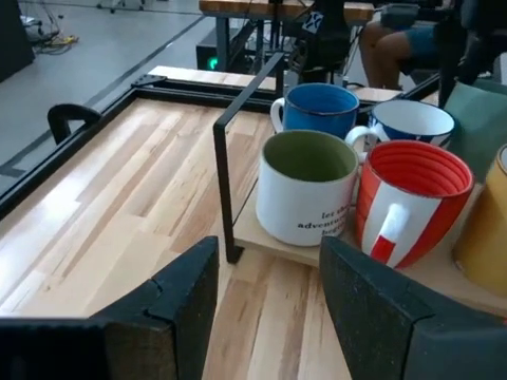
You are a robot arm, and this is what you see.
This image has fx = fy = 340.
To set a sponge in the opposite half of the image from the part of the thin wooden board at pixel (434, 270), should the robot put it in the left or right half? left
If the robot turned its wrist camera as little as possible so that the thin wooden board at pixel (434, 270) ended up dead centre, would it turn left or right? right
